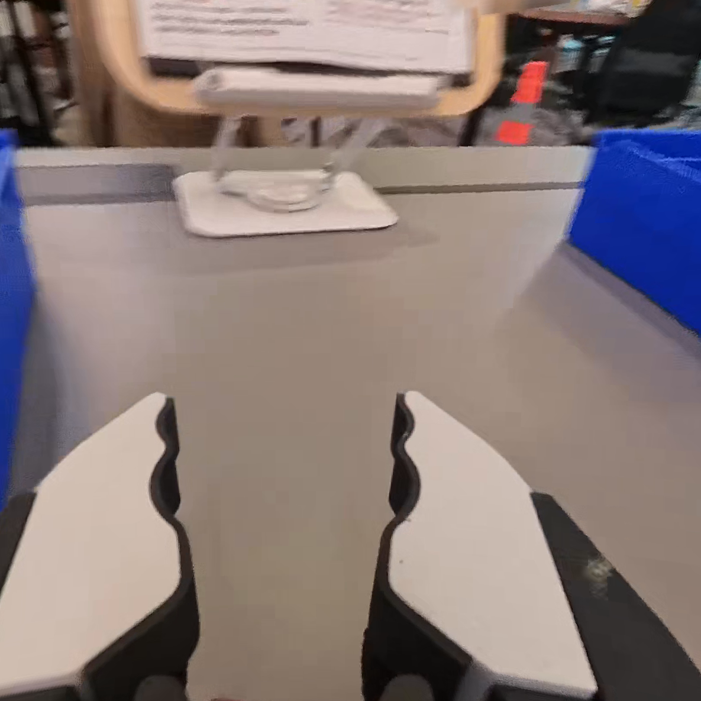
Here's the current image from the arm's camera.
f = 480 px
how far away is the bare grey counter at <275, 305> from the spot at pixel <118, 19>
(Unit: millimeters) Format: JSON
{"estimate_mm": 229}
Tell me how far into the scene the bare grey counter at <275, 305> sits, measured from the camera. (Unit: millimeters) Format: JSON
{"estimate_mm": 400}
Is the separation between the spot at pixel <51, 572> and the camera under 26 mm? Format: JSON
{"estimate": false}
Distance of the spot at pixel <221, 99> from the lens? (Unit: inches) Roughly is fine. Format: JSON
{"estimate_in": 16}
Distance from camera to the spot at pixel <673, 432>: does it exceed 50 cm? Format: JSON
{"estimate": false}
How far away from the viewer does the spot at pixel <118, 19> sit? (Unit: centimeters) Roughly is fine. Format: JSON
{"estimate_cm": 37}
